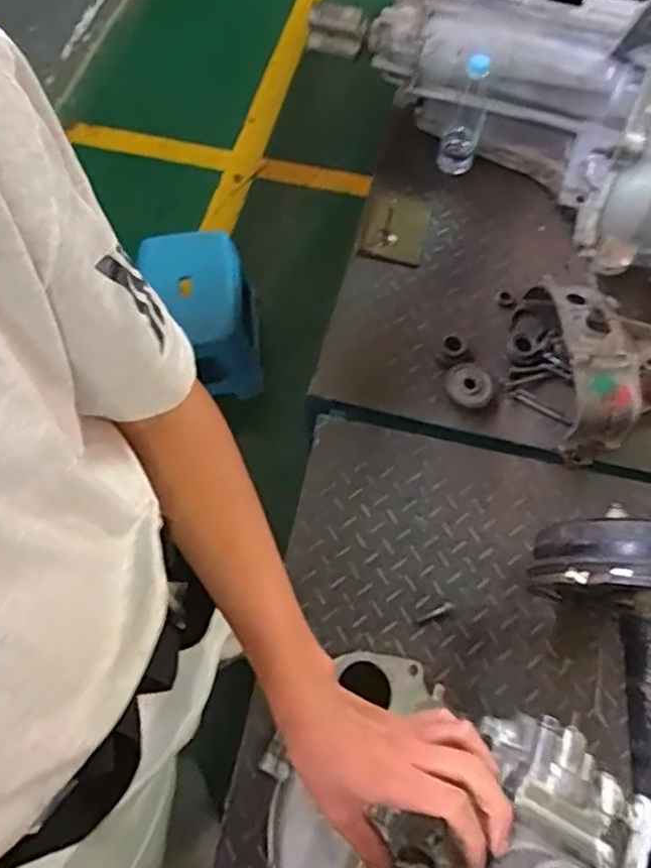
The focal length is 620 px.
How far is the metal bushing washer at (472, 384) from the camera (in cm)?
93.0
